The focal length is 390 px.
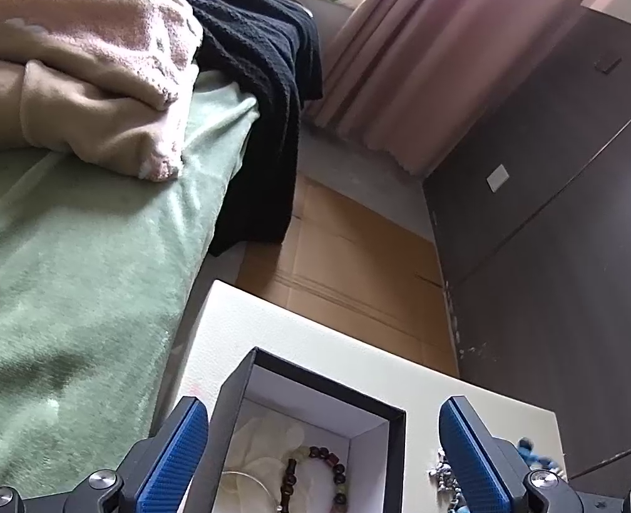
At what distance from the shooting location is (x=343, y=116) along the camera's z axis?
4.897 ft

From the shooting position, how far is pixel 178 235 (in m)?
0.301

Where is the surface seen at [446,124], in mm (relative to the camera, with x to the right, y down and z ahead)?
(533, -554, 1461)

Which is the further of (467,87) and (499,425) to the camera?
(467,87)

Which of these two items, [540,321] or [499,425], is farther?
[540,321]

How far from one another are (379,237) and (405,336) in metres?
0.384

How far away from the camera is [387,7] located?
1157 millimetres

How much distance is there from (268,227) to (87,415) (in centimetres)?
76.3

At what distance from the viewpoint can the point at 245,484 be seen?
19.0 cm

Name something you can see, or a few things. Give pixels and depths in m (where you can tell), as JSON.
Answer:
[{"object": "thin silver bangle", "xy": [240, 512]}, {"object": "cream table", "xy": [292, 339], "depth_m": 0.285}, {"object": "dark beaded bracelet", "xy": [314, 498]}]

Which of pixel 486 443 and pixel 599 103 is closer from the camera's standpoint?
pixel 486 443

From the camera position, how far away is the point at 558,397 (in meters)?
0.706

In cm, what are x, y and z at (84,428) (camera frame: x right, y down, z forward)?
(-12.9, 9.1, 17.0)

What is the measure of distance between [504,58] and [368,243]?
92.6cm

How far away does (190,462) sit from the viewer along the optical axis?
92 millimetres

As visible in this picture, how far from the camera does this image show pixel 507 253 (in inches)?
42.20

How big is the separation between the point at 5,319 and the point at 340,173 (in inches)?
52.20

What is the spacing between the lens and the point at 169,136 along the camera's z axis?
0.325 metres
